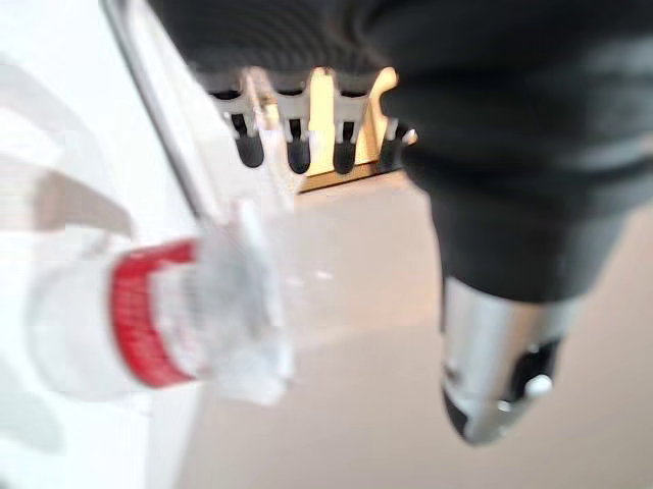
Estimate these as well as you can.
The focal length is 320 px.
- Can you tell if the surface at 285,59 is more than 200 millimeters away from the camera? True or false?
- False
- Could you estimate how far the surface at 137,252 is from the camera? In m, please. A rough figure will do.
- Its depth is about 0.11 meters.
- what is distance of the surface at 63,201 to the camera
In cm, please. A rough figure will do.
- The depth is 13 centimeters.
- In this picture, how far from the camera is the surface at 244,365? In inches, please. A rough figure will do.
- Maybe 4 inches.
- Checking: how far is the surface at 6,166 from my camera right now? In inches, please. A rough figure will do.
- Looks like 4 inches.
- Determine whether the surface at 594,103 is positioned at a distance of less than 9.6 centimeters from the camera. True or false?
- True
